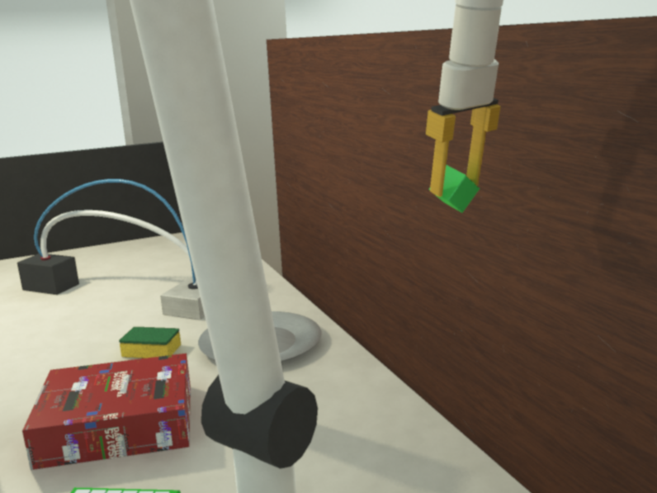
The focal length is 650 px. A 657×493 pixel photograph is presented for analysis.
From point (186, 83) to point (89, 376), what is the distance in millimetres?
640

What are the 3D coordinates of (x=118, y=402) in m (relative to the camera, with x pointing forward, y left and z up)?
(0.867, 0.279, -0.207)

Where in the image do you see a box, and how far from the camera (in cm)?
(110, 411), 84.6 cm

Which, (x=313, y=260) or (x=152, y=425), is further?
(x=313, y=260)

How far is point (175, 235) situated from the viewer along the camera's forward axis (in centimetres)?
183.6

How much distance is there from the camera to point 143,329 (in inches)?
45.41

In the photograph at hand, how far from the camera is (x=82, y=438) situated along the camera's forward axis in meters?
0.83

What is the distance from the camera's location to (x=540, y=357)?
0.97m

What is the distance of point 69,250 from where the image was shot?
174.3 cm

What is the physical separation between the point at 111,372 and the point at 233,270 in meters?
0.55

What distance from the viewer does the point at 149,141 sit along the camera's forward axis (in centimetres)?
225.8

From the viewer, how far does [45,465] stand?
2.731 feet

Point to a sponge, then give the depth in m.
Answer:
[149, 342], 1.104 m

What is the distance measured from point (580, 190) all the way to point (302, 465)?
0.50m

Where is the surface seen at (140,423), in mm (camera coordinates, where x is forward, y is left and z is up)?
(840, 241, -227)

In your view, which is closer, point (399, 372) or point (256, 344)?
point (256, 344)

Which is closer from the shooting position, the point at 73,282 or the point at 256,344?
the point at 256,344

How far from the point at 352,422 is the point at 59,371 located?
0.44 meters

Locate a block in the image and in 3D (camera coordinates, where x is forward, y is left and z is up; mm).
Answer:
(457, 189), at (827, -163, 72)

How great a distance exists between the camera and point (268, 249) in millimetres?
2546
